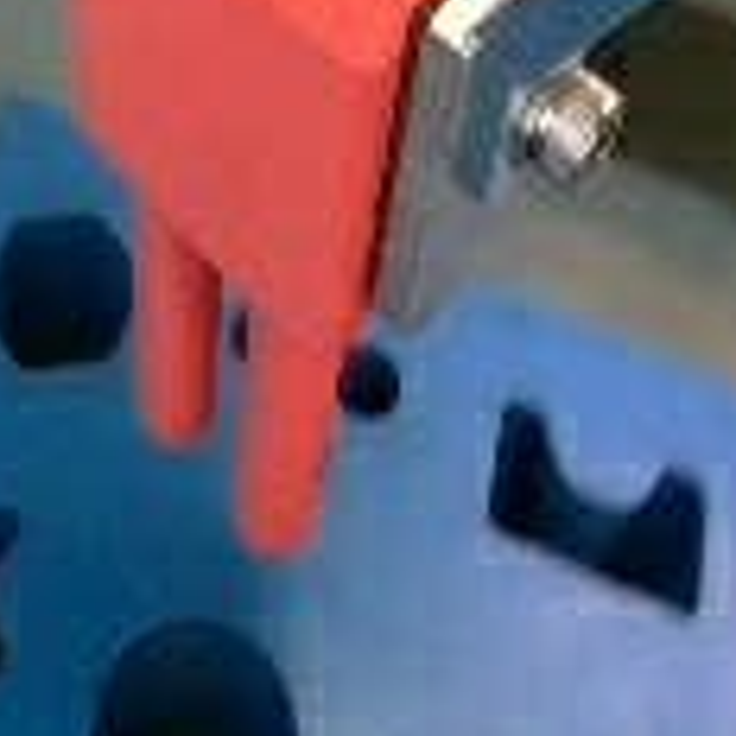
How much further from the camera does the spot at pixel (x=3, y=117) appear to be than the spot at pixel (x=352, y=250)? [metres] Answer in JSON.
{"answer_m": 0.148}
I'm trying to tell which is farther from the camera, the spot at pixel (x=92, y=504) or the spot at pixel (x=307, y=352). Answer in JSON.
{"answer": "spot at pixel (x=92, y=504)"}
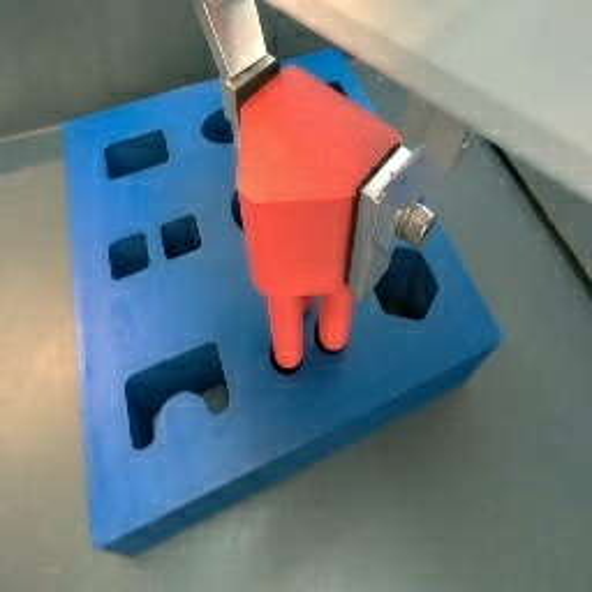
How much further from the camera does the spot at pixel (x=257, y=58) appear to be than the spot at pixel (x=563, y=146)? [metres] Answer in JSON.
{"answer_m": 0.074}
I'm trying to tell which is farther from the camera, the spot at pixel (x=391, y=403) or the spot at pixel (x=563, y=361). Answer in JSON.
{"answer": "spot at pixel (x=563, y=361)"}
